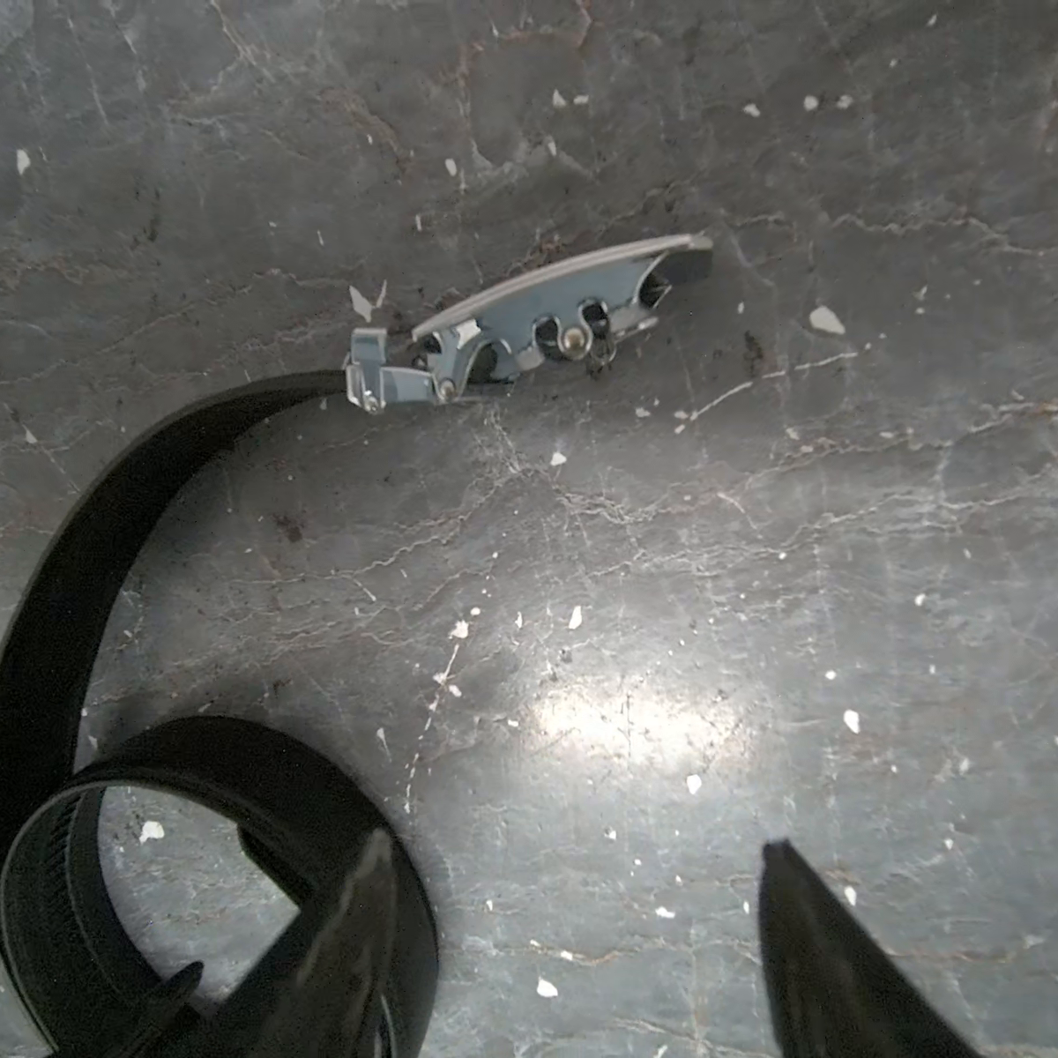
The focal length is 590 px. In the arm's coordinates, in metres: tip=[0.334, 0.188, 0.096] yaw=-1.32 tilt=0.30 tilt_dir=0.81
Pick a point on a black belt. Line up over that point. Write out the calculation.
Black belt: pixel (87, 986)
Going straight down, the gripper lands at: (643, 647)
Error right in the picture ≈ -0.209 m
Error up in the picture ≈ -0.138 m
Picture right, in the arm's axes = (cos(yaw), sin(yaw)) = (cos(-1.32), sin(-1.32)) = (0.248, -0.969)
Picture up, in the arm's axes = (-sin(yaw), cos(yaw)) = (0.969, 0.248)
Move = error right * picture right + error up * picture up = -0.209 * (0.248, -0.969) + (-0.138) * (0.969, 0.248) = (-0.186, 0.168) m
Goal = tip + move = (0.334, 0.188) + (-0.186, 0.168) = (0.148, 0.356) m
Length of the move = sqrt((-0.186)^2 + 0.168^2) = 0.251 m
Already lined up (within 0.02 m)? 0.251 >= 0.02, so no
